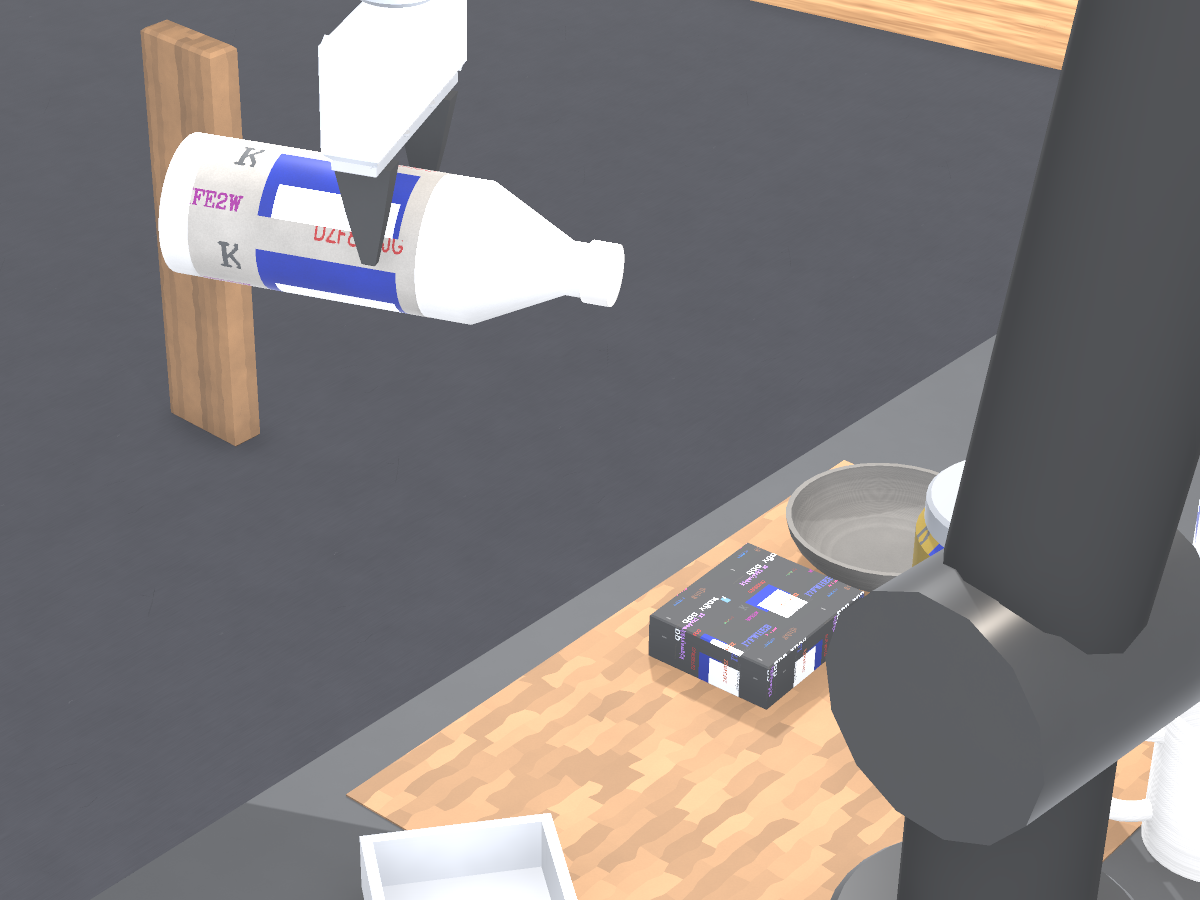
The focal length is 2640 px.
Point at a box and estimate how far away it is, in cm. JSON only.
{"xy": [751, 625], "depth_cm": 134.3}
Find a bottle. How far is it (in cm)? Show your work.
Position in the image: (424, 250)
Edge pixels: (161, 197), (622, 276)
Apparent span = sqrt((622 - 161)^2 + (276 - 197)^2) = 468 px
Actual span: about 22.3 cm
Distance from the camera = focal length * actual span / apparent span = 2640 * 22.3 / 468 = 125.8 cm
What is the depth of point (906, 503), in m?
1.470
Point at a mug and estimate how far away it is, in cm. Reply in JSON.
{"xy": [1171, 797], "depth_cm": 120.9}
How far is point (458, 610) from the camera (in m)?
2.753
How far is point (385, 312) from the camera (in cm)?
330.6
